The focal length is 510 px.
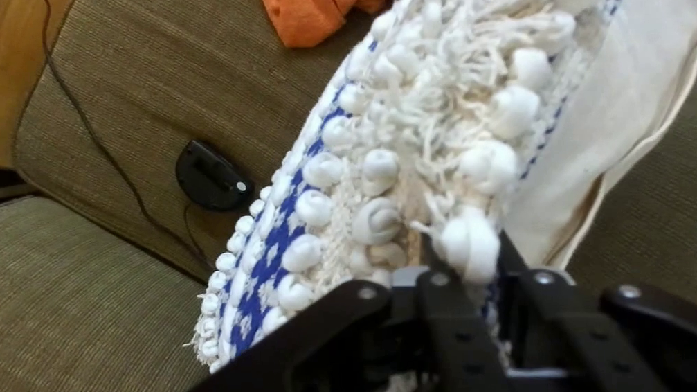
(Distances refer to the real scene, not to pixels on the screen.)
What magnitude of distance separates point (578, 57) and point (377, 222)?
3.28 inches

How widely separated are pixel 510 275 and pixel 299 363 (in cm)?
6.4

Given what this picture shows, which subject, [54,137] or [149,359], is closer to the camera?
[149,359]

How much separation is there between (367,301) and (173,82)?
0.635m

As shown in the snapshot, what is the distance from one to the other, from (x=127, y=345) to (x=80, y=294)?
0.288 ft

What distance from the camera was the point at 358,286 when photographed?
12.1 cm

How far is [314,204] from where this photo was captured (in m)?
0.215

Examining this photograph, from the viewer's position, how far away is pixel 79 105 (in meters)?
0.698

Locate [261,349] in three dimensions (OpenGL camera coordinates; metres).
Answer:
(-0.017, -0.030, -0.101)

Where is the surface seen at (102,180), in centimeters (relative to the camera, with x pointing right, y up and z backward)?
(-33.8, 2.1, -71.1)

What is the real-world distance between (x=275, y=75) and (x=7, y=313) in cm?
40.2

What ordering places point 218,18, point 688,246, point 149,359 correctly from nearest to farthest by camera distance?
point 688,246 → point 149,359 → point 218,18

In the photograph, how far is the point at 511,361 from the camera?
131mm

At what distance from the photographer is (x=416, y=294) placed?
124 millimetres

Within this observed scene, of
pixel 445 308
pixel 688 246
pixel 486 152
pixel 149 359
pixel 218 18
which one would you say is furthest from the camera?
pixel 218 18

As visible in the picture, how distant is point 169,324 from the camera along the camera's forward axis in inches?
24.50

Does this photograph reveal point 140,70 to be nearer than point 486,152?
No

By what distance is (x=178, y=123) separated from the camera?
686mm

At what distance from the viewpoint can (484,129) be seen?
0.154m

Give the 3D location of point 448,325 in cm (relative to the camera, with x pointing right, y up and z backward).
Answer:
(2.0, -2.6, -10.0)

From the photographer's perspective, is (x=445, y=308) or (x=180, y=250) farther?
(x=180, y=250)

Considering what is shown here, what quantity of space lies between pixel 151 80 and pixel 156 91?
0.052 ft

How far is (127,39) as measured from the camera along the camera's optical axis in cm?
67.9
